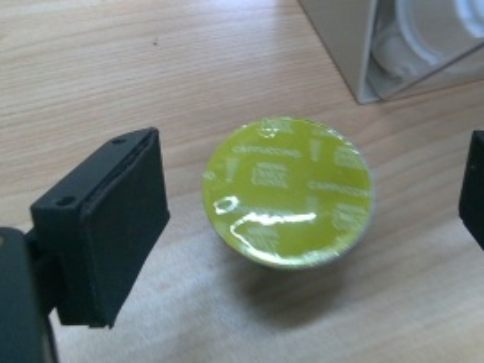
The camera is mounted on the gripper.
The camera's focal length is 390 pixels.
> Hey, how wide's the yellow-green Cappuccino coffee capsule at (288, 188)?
0.052 m
